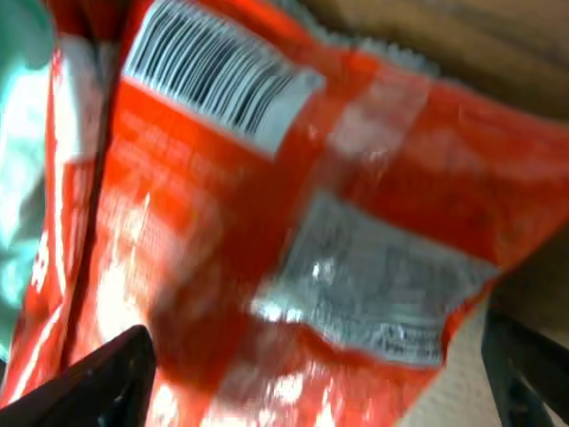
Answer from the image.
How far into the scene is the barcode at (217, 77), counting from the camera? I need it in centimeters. Roughly 7.9 cm.
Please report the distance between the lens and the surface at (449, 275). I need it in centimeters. 7.7 cm from the camera.
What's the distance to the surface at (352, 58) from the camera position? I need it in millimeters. I'd say 80 mm.
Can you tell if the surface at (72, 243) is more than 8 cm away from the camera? Yes
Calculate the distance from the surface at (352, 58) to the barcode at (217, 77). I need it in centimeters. They're about 2.8 cm apart.
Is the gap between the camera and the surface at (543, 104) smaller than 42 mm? No
